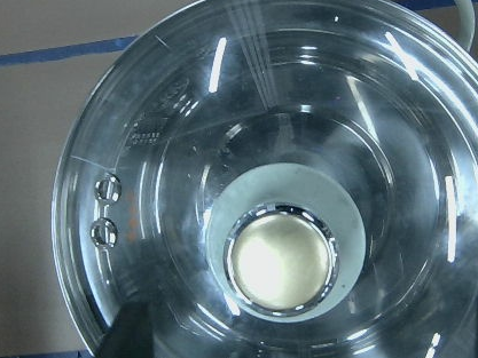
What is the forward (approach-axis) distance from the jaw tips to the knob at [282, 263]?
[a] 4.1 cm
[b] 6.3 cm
a
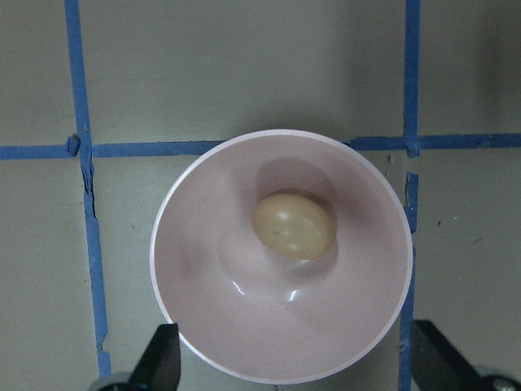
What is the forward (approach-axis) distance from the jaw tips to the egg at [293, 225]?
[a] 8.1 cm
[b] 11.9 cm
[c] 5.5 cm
a
